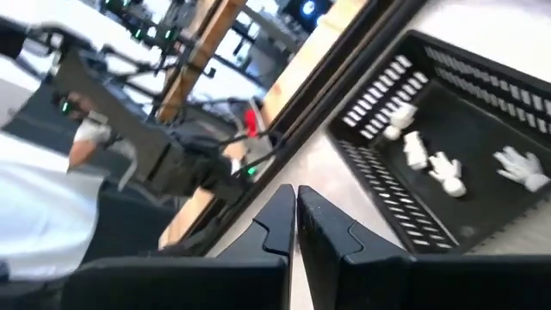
Query: The surface at (505, 29): less than 400 mm from camera?
1) Yes 2) No
Result: 1
Query: What's the z-distance of the surface at (498, 66) from the camera?
1) 664 mm 2) 80 mm 3) 162 mm 4) 328 mm
Result: 3
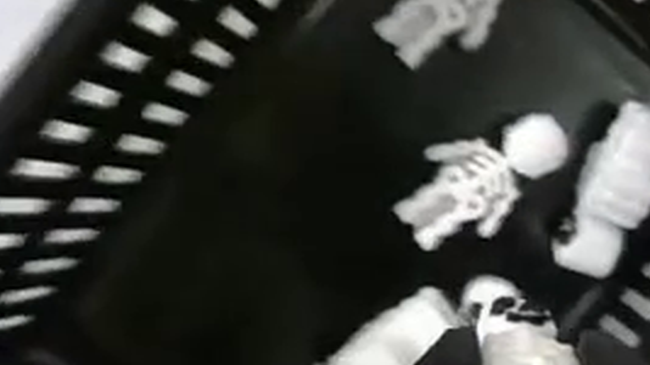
Query: The surface at (622, 113): less than 110 mm from camera?
1) Yes 2) No
Result: 2
Query: What's the z-distance of the surface at (161, 268) from the camera?
1) 161 mm 2) 566 mm 3) 86 mm 4) 302 mm
Result: 1
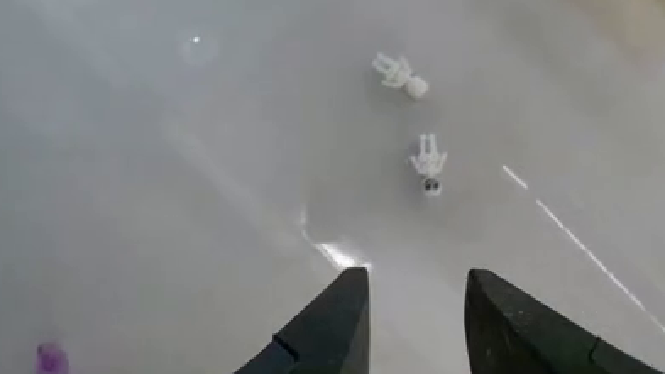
Query: The surface at (232, 234): less than 420 mm from camera?
1) Yes 2) No
Result: 1
Query: What's the z-distance of the surface at (129, 217) from the camera?
1) 689 mm 2) 330 mm 3) 2996 mm 4) 1437 mm
Result: 2
